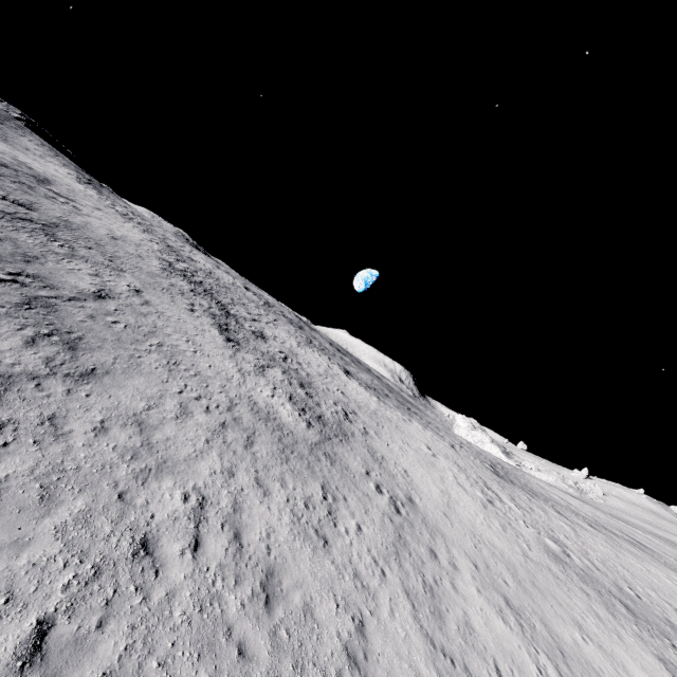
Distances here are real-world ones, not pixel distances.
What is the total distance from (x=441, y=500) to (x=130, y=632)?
15634mm

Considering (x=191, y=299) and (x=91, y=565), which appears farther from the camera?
(x=191, y=299)

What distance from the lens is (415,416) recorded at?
1587 inches

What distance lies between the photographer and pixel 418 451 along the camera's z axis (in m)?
24.4

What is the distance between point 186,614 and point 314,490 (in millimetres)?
6313

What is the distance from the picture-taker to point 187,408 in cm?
1243

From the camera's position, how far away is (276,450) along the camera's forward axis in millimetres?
13422

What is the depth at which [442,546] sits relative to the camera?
13.8 metres

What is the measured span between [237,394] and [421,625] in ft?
36.2

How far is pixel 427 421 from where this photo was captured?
42.9m

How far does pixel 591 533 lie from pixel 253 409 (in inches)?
1123

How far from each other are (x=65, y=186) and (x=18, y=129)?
40.9m

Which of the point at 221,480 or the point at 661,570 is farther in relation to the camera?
the point at 661,570

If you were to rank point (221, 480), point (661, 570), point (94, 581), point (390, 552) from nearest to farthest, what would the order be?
1. point (94, 581)
2. point (221, 480)
3. point (390, 552)
4. point (661, 570)

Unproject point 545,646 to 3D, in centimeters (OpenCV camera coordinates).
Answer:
(697, 1039, 1141)

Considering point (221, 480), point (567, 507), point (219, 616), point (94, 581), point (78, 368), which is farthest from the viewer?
point (567, 507)

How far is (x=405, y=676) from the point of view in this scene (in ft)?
25.7

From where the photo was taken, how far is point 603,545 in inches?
972

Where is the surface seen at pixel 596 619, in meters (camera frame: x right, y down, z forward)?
(11.10, 12.10, 14.59)

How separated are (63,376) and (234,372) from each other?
27.6 ft

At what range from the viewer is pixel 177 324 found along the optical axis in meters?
19.5

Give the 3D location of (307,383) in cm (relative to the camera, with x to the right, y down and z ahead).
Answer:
(-225, 325, 2445)

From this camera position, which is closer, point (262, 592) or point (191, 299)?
point (262, 592)
